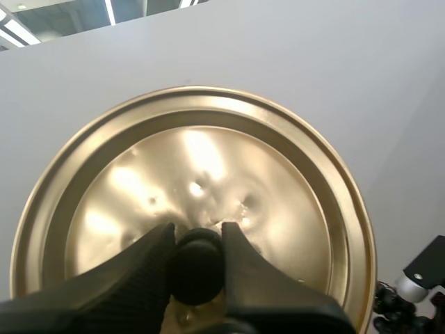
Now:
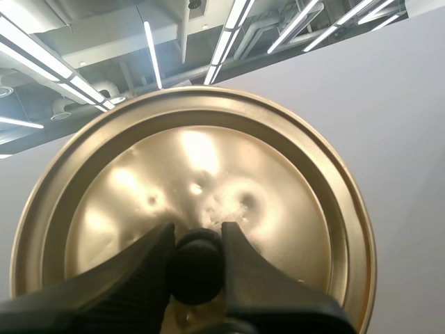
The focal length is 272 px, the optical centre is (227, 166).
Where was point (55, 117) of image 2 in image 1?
out of view
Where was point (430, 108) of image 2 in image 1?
[407, 66]
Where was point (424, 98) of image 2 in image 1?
[402, 53]
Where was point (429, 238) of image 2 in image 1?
[392, 203]
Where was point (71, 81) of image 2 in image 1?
[6, 25]
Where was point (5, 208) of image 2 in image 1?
out of view
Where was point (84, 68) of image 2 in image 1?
[24, 13]
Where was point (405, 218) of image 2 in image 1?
[372, 183]
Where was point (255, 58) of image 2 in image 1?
hidden
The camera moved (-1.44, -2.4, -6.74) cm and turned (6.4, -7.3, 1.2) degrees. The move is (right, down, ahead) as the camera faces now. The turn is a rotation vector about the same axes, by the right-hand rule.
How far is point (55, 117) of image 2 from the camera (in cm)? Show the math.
Match in image 1: out of view, so can't triangulate
Estimated depth ≈ 304.5 cm
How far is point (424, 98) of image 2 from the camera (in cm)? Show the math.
Match in image 1: (402, 53)
Lens distortion: small
Corrected for the turn = (402, 53) rotated by (-6.4, 7.3, -1.2) degrees = (444, 74)
Parallax in y = 74 − 98 = -24 px
Pixels from centre = 74 − 166 = -92 px
Depth = (focal length × move down − pixels from centre × move ahead) ÷ parallax = (272 × (-2.4) − (-92) × (-6.74)) ÷ (-24) = (-652.8 − 620.08) ÷ (-24) = -1272.88 ÷ (-24) = 53.0 cm
